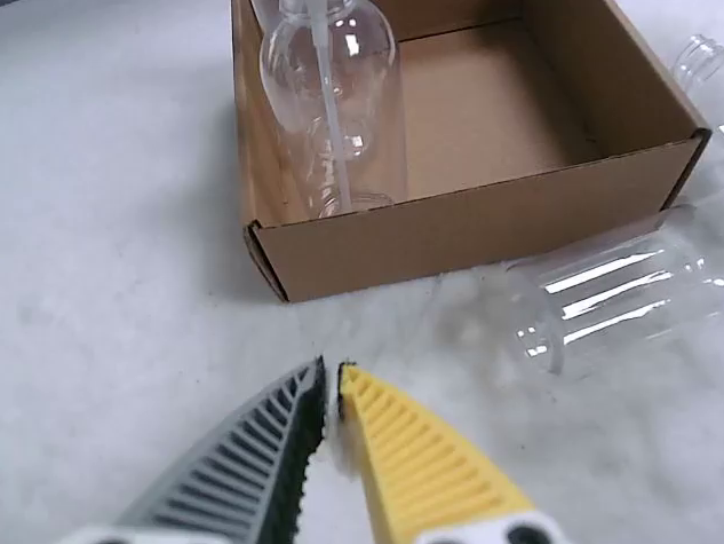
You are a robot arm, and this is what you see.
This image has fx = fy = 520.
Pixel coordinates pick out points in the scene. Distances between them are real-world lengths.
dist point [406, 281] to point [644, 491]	10.8 cm
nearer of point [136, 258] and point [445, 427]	point [445, 427]
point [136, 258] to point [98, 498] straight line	10.3 cm
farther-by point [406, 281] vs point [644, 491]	5.2 cm
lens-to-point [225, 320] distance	21.2 cm
